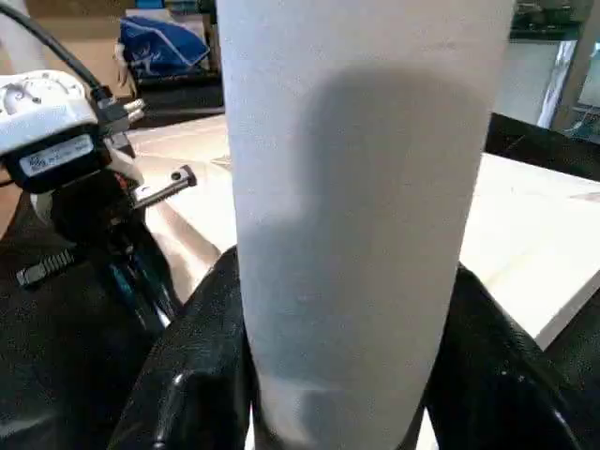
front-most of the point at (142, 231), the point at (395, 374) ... The point at (395, 374)
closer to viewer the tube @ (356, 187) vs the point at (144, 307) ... The tube @ (356, 187)
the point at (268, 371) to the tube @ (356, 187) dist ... 3.9 cm
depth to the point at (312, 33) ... 4.3 cm
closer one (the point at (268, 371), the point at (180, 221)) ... The point at (268, 371)
